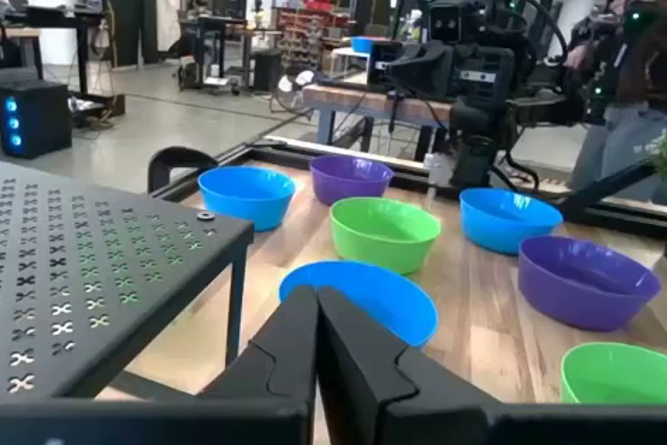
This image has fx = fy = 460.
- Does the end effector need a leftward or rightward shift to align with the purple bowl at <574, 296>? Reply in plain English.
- Relative to the end effector, the purple bowl at <574, 296> falls on the right.
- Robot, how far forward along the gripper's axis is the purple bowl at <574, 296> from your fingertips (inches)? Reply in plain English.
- Ignoring sideways offset, the purple bowl at <574, 296> is ahead of the fingertips along the approach axis by 10.8 inches.
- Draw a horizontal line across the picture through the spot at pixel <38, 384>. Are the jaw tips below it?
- No.
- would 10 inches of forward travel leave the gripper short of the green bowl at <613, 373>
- no
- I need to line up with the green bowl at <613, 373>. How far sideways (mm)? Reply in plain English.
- The lateral move that lines the hand up with the green bowl at <613, 373> is 233 millimeters right.
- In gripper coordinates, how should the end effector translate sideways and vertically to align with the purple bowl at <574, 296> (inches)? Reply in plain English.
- To line the gripper up with the purple bowl at <574, 296> in its own frame, it should move 10.1 inches right and 5.6 inches down.
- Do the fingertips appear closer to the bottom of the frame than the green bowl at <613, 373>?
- No.
